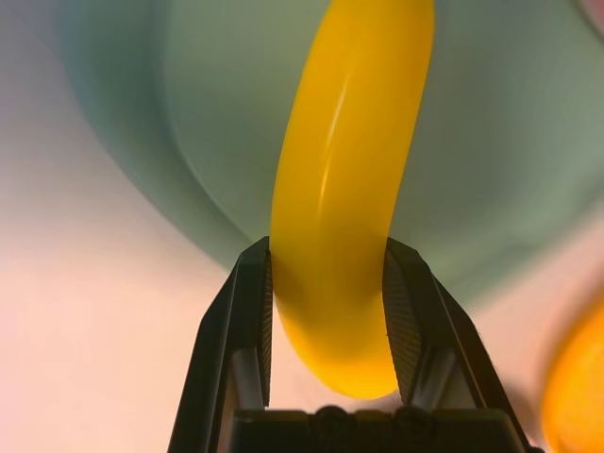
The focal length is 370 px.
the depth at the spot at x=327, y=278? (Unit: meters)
roughly 0.116 m
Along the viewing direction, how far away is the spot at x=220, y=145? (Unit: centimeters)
roughly 13.3 cm
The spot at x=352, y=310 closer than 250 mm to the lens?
yes
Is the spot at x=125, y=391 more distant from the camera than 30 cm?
no
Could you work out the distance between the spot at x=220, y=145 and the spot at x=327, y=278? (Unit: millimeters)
roughly 61 mm
